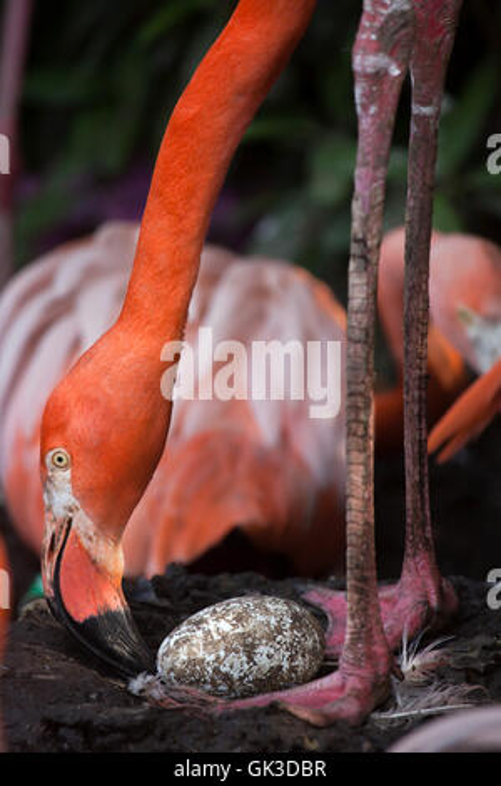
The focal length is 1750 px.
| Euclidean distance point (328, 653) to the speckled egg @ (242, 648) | 0.07 m |
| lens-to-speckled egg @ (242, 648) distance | 0.92 m |
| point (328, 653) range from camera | 0.97 m |
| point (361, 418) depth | 0.87 m |
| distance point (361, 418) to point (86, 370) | 0.17 m |
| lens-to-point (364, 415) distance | 0.87 m |
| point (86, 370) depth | 0.95 m |
